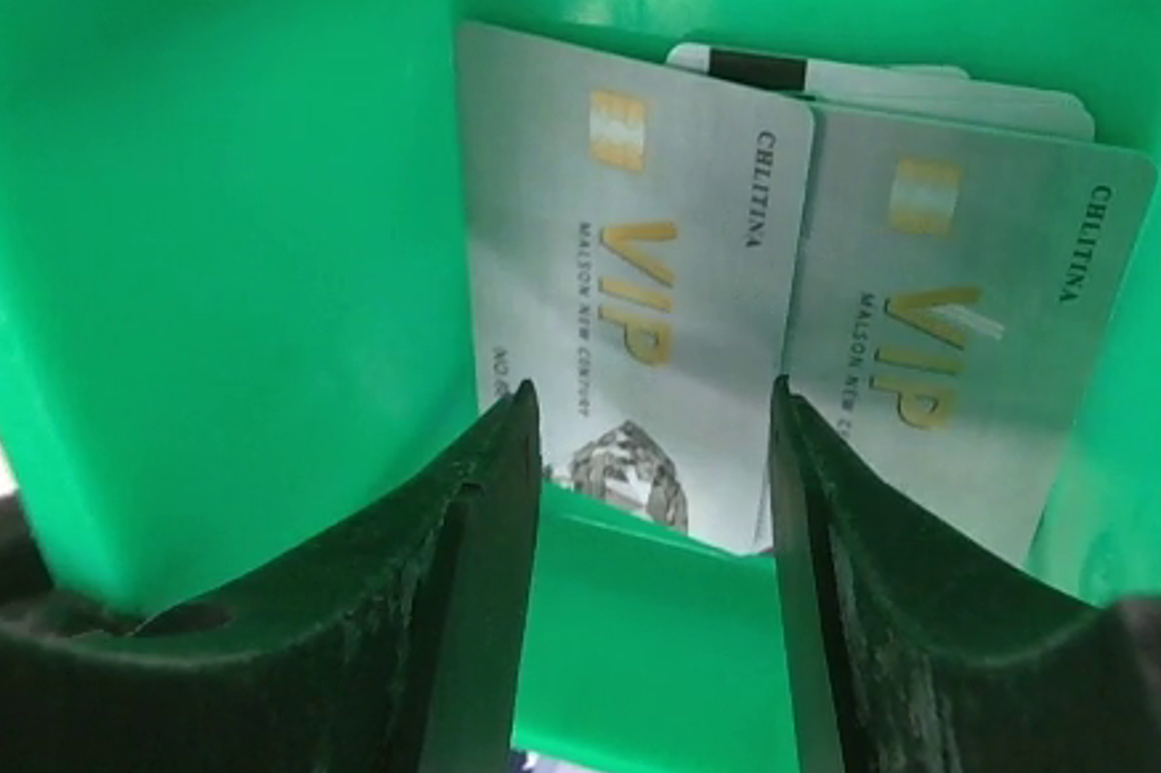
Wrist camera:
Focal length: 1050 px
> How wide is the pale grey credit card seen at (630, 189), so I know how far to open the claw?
2.0 inches wide.
